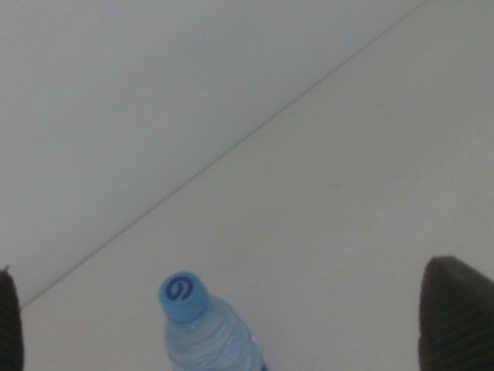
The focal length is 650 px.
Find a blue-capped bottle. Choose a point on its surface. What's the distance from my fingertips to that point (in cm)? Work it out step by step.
Where the fingertips would meet: at (227, 304), depth: about 11.9 cm
Blue-capped bottle: at (220, 370), depth: about 46.6 cm
Ahead = object depth - fingertip depth = 46.6 - 11.9 = 34.7 cm
Right of the fingertips: about 0.6 cm
Down from the fingertips: about 13.0 cm
Distance = sqrt(ahead^2 + right^2 + down^2) = sqrt(34.7^2 + 0.6^2 + 13.0^2) = 37.1 cm
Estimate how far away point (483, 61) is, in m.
0.741
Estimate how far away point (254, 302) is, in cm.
61.4
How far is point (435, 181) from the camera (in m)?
0.646
